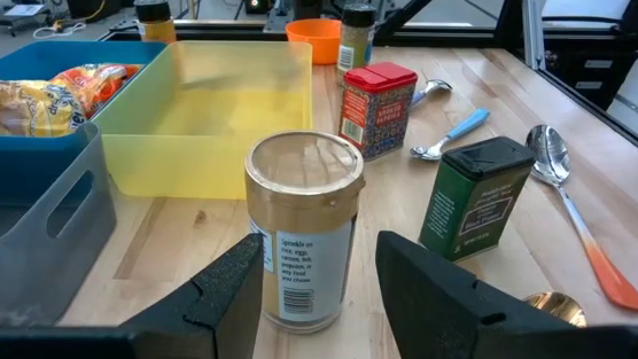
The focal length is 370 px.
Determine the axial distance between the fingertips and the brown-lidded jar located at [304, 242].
That'd be 6.2 cm.
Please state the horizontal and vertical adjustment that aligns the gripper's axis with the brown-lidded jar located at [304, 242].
It's 0.2 cm left and 3.3 cm down in the gripper's frame.
